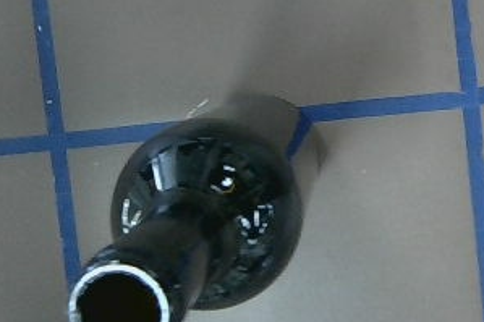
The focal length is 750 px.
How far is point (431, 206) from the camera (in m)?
0.427
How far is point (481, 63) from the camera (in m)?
0.421
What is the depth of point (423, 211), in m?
0.428
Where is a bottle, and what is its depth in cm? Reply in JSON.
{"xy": [206, 201], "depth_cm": 25.0}
